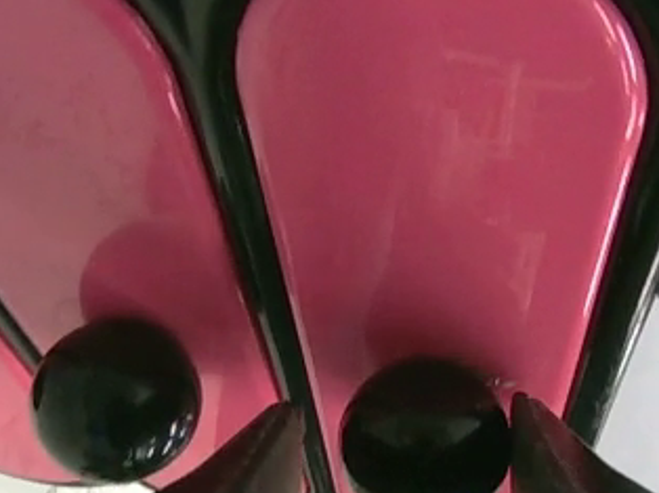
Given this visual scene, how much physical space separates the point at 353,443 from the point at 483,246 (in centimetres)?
4.5

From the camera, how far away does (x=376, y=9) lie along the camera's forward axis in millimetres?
92

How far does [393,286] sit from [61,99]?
5.4 centimetres

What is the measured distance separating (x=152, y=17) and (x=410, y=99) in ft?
0.11

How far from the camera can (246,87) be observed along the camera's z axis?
105 mm

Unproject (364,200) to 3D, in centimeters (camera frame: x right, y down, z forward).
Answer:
(0.5, -0.6, 11.5)

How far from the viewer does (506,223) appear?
11.3 centimetres

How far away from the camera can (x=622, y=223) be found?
109mm

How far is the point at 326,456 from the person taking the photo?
0.19 meters

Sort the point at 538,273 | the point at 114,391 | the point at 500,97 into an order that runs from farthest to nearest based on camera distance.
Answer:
the point at 114,391, the point at 538,273, the point at 500,97

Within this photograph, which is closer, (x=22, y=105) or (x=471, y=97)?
(x=471, y=97)

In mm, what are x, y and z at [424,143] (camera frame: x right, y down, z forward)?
(12, -13, 105)

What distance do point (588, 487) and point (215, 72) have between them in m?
0.07

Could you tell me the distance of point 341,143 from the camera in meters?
0.11

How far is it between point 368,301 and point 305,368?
0.03 metres

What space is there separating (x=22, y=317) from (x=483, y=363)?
91 millimetres

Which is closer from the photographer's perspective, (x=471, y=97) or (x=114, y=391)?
(x=471, y=97)

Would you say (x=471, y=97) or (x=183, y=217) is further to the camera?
(x=183, y=217)

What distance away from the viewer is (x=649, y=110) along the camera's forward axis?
0.09 metres

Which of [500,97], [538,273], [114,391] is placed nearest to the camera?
[500,97]

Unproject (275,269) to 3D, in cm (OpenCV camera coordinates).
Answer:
(-0.8, 0.4, 13.4)

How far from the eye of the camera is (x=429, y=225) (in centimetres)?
11.7

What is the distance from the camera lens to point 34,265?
15.1cm
